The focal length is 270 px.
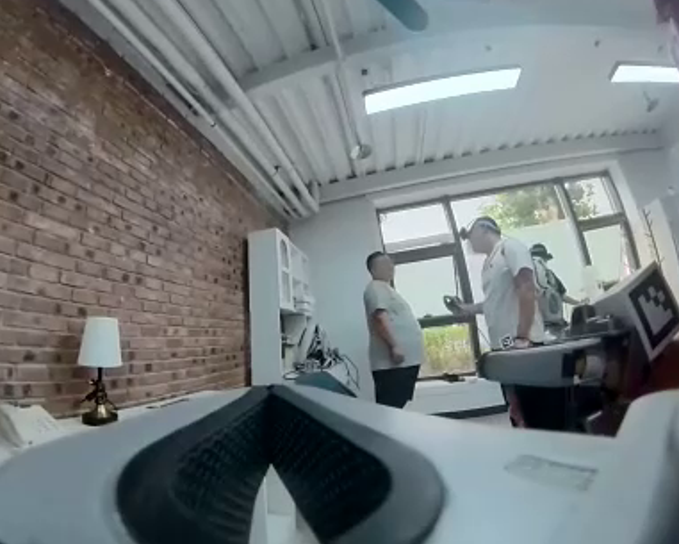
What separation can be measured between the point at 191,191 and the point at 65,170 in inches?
34.27

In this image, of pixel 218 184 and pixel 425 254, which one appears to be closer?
pixel 218 184

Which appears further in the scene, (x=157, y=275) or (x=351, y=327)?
(x=351, y=327)

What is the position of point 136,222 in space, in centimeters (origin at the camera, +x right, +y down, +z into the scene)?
(-96.1, -24.2, 103.1)

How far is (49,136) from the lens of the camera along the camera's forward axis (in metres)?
0.56

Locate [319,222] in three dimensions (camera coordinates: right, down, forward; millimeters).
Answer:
(-233, -629, 3382)

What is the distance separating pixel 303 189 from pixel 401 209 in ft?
4.81

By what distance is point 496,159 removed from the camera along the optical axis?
3051mm

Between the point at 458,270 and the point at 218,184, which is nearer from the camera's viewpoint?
the point at 218,184

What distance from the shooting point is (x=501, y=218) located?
3.33 m

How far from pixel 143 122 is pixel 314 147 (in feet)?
5.98

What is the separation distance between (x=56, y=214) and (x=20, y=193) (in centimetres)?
15.9

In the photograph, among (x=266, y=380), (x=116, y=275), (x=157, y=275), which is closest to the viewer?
(x=116, y=275)

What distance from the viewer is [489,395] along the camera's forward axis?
104.14 inches

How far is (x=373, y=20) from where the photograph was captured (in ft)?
4.85

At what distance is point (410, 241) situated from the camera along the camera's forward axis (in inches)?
136.82

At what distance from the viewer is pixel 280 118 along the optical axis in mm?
2180

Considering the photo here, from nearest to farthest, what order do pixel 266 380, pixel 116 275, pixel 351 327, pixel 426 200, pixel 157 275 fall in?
1. pixel 116 275
2. pixel 157 275
3. pixel 266 380
4. pixel 351 327
5. pixel 426 200

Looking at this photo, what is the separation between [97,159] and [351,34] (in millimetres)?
1833

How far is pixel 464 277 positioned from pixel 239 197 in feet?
8.76

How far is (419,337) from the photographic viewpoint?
211.6 cm

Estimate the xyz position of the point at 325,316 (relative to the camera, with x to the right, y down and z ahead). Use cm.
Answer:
(-15.2, 50.9, 309.0)

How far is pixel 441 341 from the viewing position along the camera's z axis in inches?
126.74
